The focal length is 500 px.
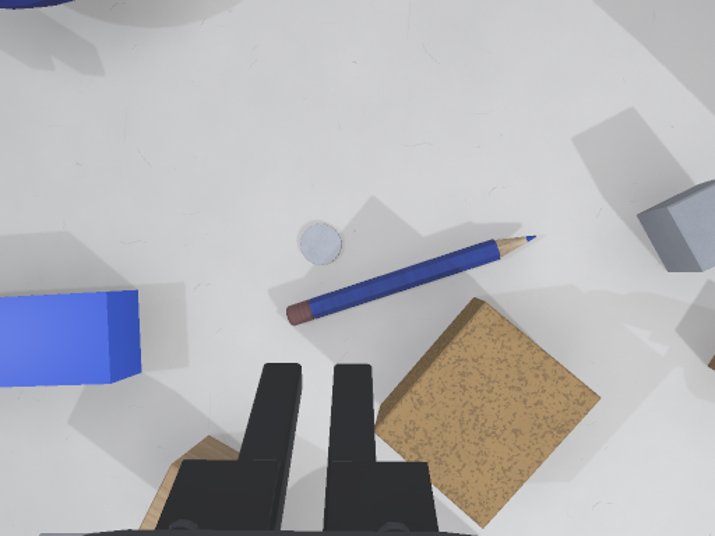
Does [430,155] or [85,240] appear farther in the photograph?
[85,240]

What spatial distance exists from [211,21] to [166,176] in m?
0.09

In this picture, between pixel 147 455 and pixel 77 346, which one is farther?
pixel 147 455

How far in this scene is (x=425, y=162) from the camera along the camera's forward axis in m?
0.25

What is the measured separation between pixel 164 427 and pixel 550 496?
0.657 ft

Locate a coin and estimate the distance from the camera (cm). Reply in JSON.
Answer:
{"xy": [320, 244], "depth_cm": 25.3}

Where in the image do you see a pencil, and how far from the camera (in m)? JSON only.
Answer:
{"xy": [402, 279], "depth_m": 0.240}

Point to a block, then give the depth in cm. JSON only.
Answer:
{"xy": [684, 229], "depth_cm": 20.6}

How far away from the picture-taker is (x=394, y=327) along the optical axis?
0.822 ft

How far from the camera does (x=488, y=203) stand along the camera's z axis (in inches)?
9.68

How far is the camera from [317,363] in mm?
255

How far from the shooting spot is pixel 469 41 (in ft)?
0.81

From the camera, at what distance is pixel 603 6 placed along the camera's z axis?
0.24m

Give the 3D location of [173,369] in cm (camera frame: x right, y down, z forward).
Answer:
(-9.8, 5.4, 26.4)

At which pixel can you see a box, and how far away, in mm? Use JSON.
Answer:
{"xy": [482, 411], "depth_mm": 203}

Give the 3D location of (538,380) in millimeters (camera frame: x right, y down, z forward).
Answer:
(73, 45, 200)

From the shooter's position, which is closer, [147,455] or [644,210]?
[644,210]

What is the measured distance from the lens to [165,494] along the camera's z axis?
219 millimetres

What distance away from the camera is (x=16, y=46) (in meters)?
0.28

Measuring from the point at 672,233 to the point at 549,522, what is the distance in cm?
14.8

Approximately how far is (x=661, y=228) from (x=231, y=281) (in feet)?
0.68
